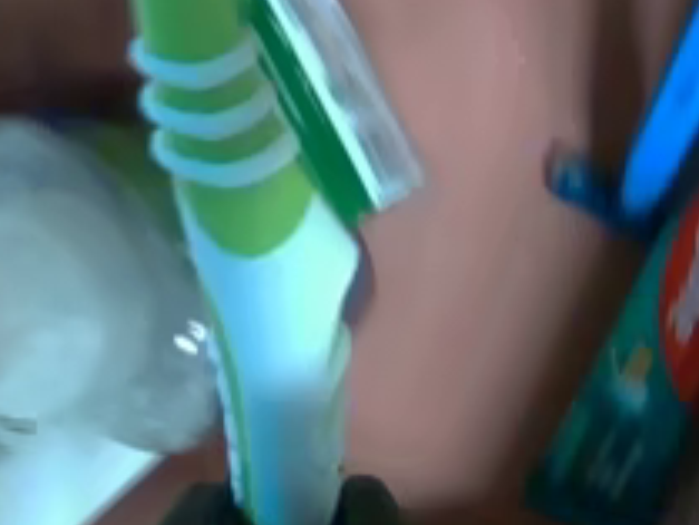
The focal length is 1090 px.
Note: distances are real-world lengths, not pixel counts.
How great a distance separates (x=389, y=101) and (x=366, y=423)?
0.092 metres

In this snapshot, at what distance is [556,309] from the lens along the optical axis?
0.960 ft

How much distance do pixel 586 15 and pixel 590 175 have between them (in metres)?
0.041

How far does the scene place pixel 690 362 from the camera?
0.264 meters

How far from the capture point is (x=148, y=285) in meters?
0.208

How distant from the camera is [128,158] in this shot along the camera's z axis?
229mm

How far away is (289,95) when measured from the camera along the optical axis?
23.9 cm

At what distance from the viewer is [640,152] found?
0.801 feet

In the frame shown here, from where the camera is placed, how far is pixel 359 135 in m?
0.245

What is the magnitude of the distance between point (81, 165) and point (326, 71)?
6.1 cm

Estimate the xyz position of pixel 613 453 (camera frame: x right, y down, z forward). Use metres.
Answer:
(0.065, 0.047, 0.286)

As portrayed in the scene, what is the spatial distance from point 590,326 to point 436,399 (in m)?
0.047

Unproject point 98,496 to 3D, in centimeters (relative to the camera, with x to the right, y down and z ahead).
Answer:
(-5.5, 5.0, 23.8)

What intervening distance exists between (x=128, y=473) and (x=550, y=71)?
143 mm

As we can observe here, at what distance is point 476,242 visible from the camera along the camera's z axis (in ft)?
0.969

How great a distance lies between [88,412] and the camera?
8.39 inches

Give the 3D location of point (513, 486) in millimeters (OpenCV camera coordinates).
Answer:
(43, 60, 306)

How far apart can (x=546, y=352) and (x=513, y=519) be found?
4.8 centimetres
